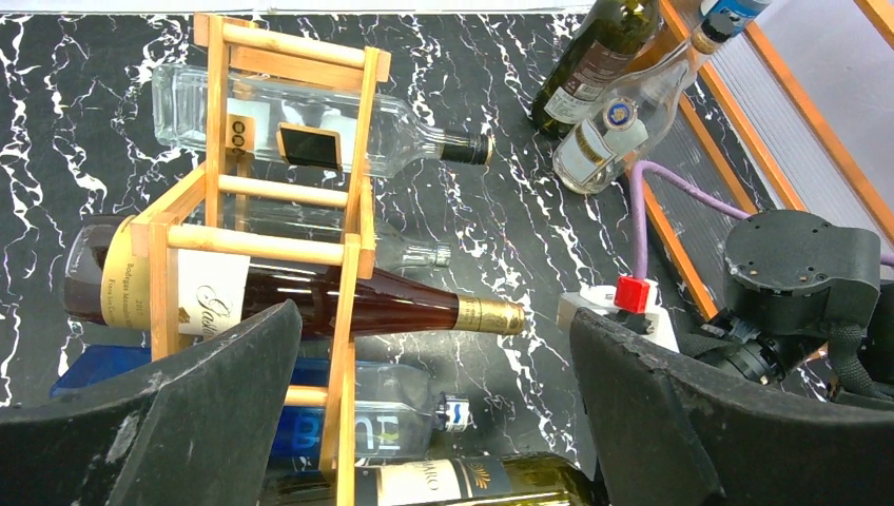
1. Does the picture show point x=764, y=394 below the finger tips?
Yes.
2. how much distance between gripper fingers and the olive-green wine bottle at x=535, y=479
0.202 m, roughly.
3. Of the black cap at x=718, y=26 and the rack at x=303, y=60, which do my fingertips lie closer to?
Pretty sure it's the rack.
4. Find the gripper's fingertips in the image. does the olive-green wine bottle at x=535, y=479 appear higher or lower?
In the image, the olive-green wine bottle at x=535, y=479 appears lower than the gripper's fingertips.
